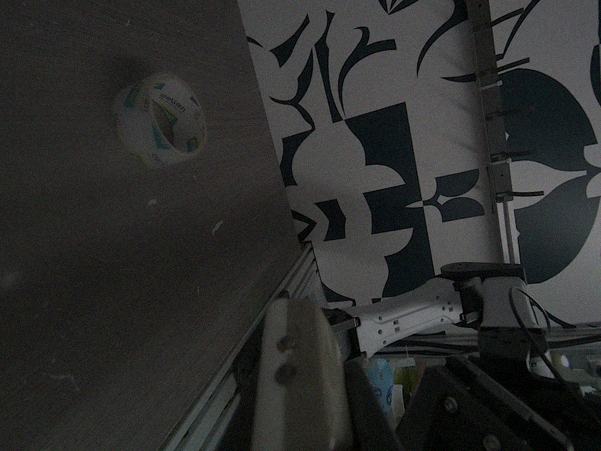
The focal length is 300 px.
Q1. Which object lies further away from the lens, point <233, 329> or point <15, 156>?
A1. Point <233, 329>

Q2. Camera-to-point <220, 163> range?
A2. About 18.0 inches

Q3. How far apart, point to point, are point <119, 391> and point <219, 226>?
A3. About 8.6 inches

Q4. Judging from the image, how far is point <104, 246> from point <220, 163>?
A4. About 8.7 inches

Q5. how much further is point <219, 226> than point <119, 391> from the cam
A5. About 6.6 inches

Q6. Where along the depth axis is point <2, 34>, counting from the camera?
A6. About 8.6 inches

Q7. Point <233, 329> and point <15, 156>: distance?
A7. About 12.0 inches

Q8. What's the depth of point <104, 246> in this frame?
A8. About 10.7 inches

